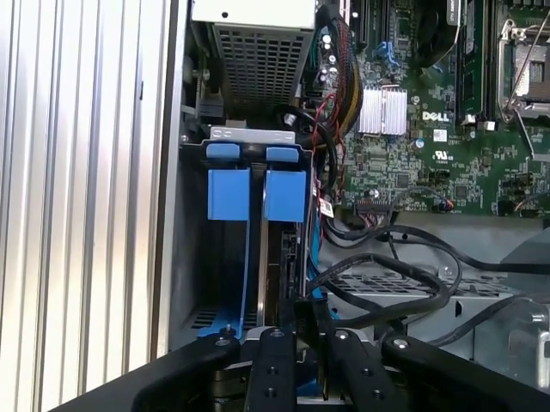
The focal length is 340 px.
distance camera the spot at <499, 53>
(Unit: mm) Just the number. 326
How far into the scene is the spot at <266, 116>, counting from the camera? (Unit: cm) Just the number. 30.7
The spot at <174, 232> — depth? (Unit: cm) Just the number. 16.7
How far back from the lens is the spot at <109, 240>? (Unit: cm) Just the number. 31.9
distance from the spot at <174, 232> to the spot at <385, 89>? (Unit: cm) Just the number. 24.7
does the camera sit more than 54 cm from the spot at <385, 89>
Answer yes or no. no
